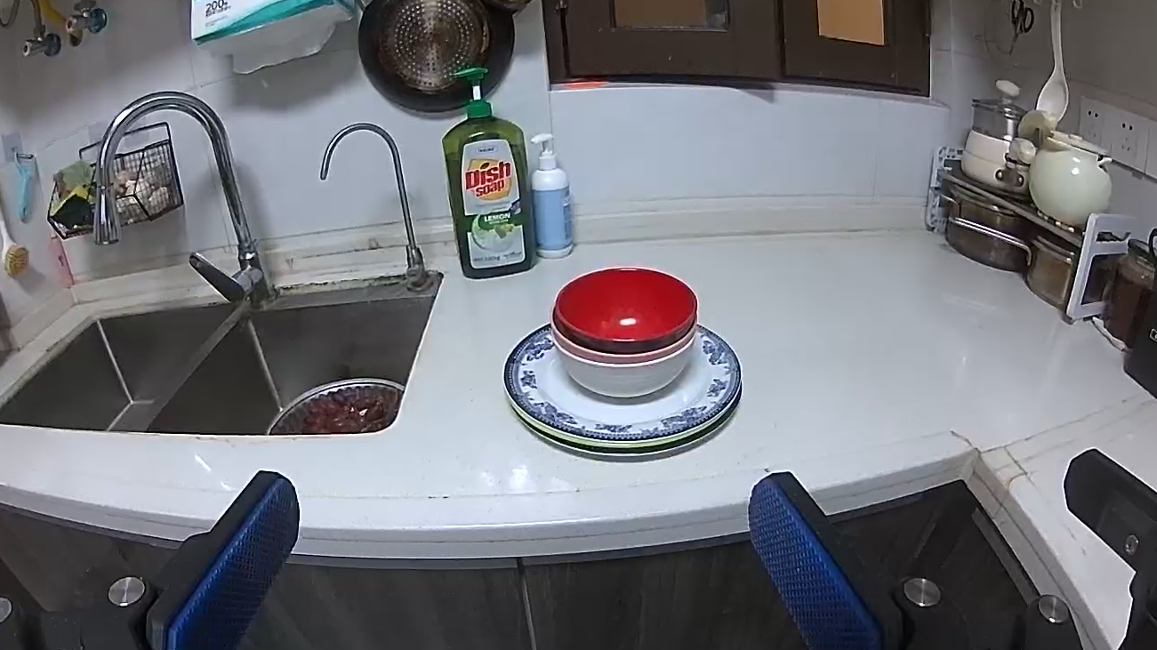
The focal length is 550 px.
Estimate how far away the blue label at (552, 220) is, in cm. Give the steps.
Physical size ≈ 8.6 cm
Opposite edges: (550, 190), (554, 249)
Size in the image = √((554 − 550)² + (249 − 190)²) = 59 px
Distance from the camera = focal length × physical size / size in the image = 550 × 8.6 / 59 = 80.2 cm
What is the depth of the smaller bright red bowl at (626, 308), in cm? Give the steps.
Physical size ≈ 11.8 cm
Opposite edges: (553, 310), (696, 310)
Size in the image = 696 − 553 = 143 px
Distance from the camera = focal length × physical size / size in the image = 550 × 11.8 / 143 = 45.4 cm
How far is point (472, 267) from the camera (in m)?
0.744
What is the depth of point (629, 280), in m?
0.491
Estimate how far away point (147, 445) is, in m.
0.462
